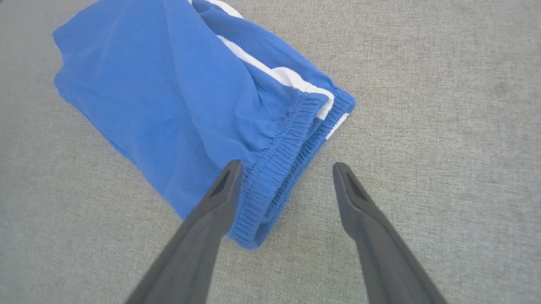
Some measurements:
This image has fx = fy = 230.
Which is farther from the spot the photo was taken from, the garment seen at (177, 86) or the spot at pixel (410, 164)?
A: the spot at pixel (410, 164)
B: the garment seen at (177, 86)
B
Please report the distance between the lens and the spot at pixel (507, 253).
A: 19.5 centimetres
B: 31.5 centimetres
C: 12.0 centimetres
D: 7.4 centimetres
C
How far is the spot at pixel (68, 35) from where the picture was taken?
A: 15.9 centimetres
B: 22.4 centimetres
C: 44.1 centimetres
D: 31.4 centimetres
B
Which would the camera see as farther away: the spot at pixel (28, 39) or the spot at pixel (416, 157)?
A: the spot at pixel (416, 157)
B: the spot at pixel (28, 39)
B
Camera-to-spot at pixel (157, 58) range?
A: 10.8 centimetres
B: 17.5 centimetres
B
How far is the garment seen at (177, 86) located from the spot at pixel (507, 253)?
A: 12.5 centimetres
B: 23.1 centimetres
B
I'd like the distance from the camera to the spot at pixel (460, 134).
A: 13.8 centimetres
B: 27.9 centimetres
A
